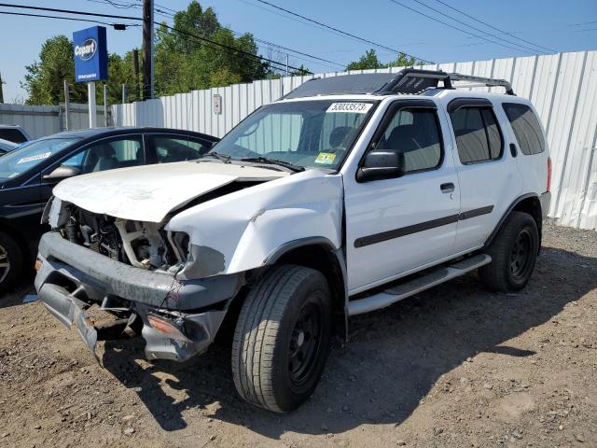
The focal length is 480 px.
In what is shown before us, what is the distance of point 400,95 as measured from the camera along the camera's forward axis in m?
3.85

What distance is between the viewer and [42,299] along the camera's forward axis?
3.32 metres

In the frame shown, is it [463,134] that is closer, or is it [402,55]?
[463,134]

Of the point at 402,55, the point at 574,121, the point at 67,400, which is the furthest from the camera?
the point at 402,55

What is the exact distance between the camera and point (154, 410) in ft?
9.79

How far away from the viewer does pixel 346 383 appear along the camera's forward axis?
132 inches

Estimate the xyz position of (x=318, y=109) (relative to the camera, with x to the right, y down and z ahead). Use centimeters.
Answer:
(16, -91, 387)

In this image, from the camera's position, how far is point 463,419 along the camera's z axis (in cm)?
297

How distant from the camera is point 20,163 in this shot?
5.16 m

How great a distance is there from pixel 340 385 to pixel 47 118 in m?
18.9

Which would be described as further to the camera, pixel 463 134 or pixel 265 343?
pixel 463 134

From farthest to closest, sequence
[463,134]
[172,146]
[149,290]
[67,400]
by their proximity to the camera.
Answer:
[172,146], [463,134], [67,400], [149,290]

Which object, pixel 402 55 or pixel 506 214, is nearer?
pixel 506 214

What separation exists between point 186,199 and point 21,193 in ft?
9.79

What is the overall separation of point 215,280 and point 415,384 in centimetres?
170

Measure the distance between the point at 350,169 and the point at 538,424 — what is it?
6.44 feet

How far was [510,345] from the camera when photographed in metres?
4.00

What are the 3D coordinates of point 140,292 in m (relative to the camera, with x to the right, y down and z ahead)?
(-0.85, 0.37, 2.60)

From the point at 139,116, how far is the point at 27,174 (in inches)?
428

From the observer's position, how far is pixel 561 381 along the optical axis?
3.44 metres

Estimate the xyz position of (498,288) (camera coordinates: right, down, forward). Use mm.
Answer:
(2088, 677, 5055)

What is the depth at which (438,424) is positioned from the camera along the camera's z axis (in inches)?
115

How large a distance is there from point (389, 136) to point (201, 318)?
205 cm
